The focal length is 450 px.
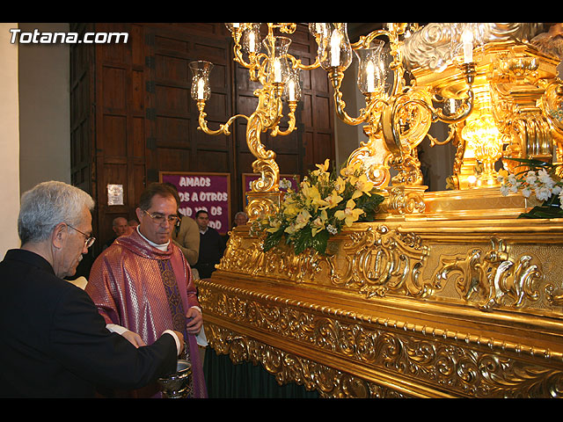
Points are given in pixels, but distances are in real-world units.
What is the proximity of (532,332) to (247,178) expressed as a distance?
6932mm

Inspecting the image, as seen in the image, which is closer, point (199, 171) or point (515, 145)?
point (515, 145)

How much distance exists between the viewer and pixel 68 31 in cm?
828

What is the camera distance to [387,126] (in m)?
2.25

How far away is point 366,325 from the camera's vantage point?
5.99 ft

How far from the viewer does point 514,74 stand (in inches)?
83.2

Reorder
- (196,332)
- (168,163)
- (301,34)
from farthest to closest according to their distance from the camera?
(301,34), (168,163), (196,332)

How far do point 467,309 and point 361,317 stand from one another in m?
0.45

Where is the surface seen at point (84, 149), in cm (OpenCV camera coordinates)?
(-313, -97, 714)

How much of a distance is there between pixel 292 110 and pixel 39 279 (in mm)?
2220

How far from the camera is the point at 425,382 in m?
1.59

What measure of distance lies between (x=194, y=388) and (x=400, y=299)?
135cm

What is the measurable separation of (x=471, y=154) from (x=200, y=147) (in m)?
5.70

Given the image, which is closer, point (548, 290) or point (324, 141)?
point (548, 290)

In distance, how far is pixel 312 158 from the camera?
8703mm

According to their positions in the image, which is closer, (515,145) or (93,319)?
(93,319)

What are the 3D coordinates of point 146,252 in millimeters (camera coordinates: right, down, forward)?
(-734, 227, 2436)

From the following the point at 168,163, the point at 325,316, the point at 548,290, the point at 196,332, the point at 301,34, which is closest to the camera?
the point at 548,290

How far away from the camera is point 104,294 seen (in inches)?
88.3

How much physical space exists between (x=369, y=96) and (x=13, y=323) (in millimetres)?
2179

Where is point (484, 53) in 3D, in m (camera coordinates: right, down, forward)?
(1.01, -0.79, 2.24)

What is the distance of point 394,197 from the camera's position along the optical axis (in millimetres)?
2215

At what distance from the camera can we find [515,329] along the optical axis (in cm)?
136
